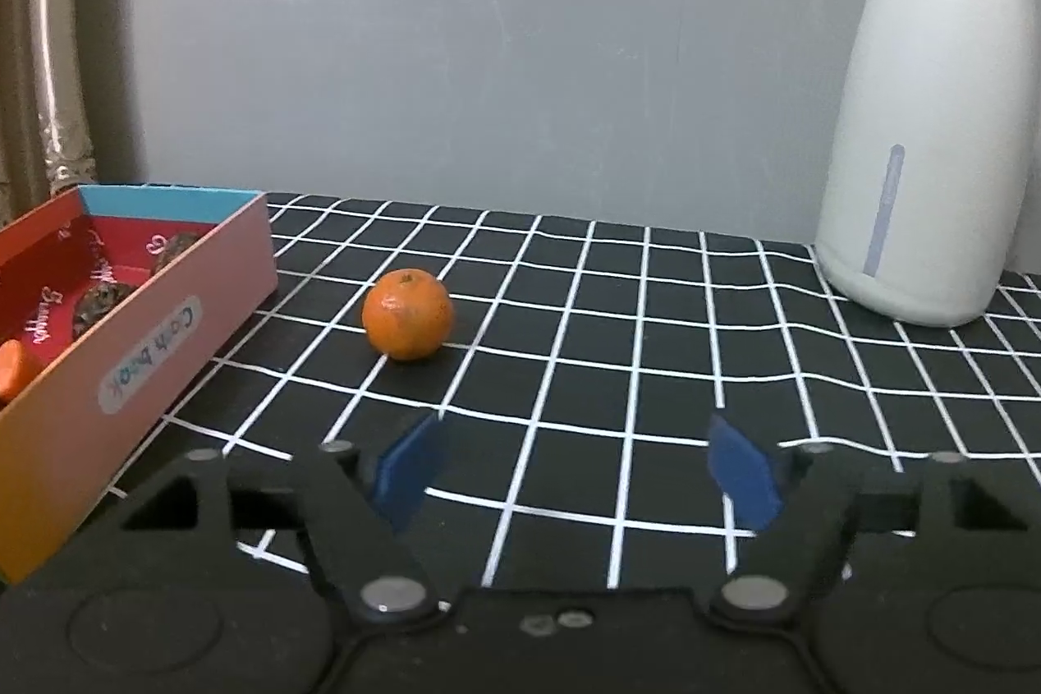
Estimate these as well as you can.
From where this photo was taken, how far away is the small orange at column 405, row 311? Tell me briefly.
I'd say 25.6 centimetres.

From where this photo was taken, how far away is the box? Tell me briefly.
I'd say 31.4 centimetres.

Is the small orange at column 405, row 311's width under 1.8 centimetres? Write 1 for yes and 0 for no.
0

